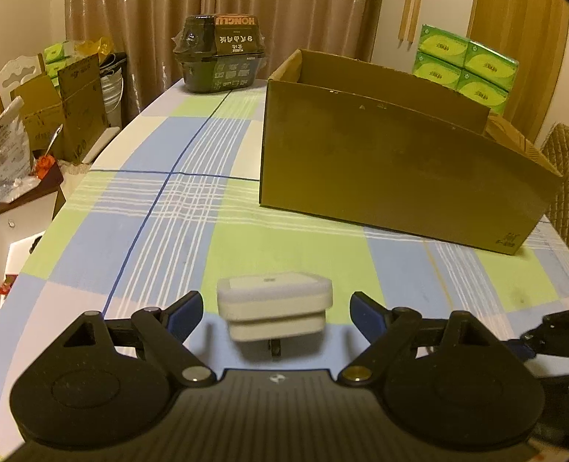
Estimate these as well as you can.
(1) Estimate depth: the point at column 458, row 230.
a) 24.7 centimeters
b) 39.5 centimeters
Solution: a
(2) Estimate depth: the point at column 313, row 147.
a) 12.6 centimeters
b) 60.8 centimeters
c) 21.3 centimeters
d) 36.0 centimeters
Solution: c
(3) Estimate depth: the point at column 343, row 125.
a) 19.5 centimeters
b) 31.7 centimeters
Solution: a
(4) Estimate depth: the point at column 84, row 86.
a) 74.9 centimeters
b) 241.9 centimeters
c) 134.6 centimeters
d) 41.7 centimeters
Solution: a
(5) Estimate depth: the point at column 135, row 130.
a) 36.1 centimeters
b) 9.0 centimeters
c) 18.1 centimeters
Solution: a
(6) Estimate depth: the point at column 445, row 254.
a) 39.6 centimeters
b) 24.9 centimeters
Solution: b
